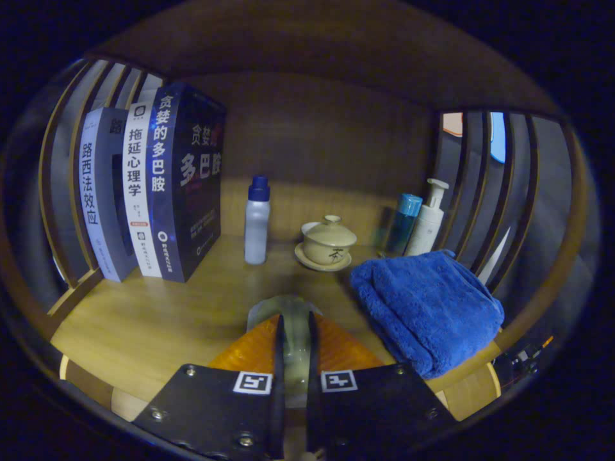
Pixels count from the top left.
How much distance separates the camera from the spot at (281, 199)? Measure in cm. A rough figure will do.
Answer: 36 cm.
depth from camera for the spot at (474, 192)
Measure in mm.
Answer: 249 mm.
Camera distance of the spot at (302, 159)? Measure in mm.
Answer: 333 mm.
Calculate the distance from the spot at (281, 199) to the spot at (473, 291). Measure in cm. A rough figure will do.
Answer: 34 cm.
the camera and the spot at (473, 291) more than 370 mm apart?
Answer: No.
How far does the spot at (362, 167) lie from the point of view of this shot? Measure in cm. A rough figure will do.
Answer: 35 cm.
